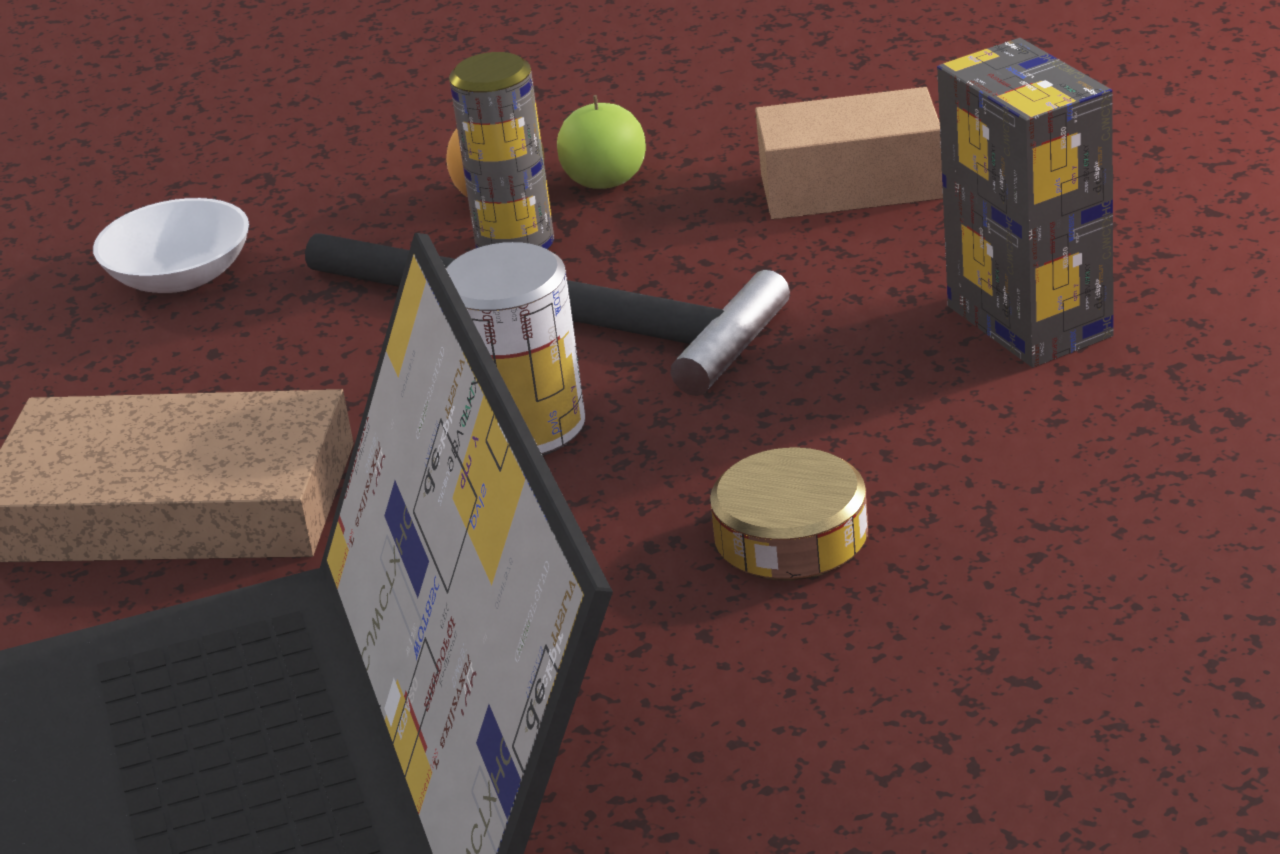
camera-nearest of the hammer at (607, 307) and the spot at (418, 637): the spot at (418, 637)
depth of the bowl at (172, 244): 1.80 m
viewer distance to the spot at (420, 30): 2.07 m
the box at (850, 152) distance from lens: 1.73 m
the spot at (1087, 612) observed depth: 1.37 m
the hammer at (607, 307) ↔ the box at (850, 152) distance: 0.21 m
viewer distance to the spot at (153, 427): 1.54 m
